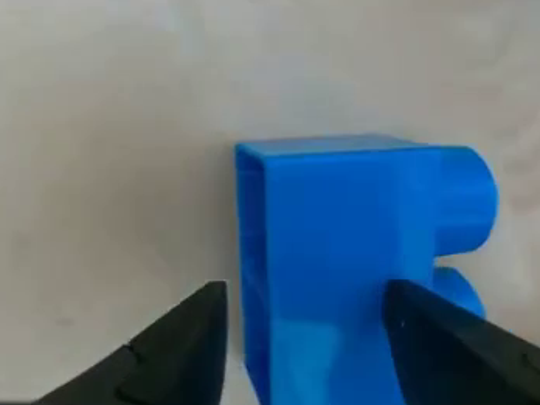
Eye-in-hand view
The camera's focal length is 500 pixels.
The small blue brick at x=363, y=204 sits 2.6 cm from the gripper's fingertips.
